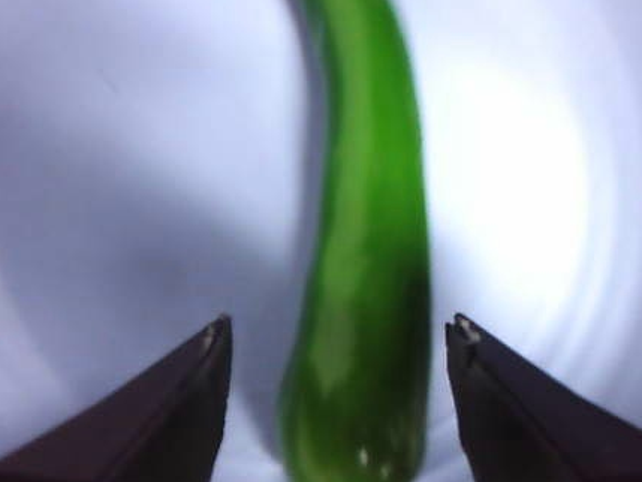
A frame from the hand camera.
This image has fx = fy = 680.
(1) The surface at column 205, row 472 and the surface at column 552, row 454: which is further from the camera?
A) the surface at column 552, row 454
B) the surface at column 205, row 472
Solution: B
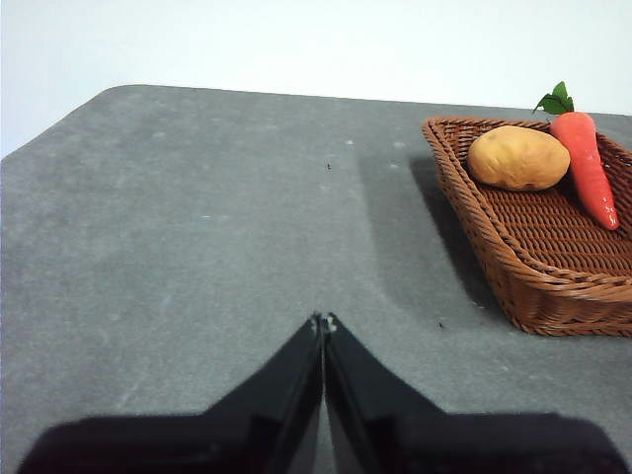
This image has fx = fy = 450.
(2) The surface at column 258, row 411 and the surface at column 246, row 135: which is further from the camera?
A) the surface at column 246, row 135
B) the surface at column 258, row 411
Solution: A
